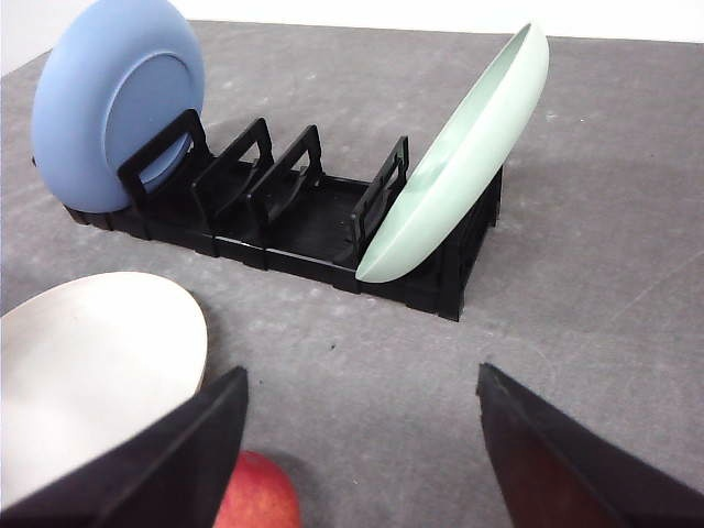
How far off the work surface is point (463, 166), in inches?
5.7 inches

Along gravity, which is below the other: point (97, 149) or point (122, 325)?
point (122, 325)

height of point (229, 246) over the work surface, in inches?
0.6 inches

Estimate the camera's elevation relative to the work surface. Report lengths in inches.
11.7 inches

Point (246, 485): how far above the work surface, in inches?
2.6 inches

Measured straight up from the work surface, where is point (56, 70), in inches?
6.7 inches

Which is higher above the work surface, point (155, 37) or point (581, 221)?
point (155, 37)

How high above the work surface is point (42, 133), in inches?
5.2 inches

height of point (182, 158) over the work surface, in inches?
1.1 inches

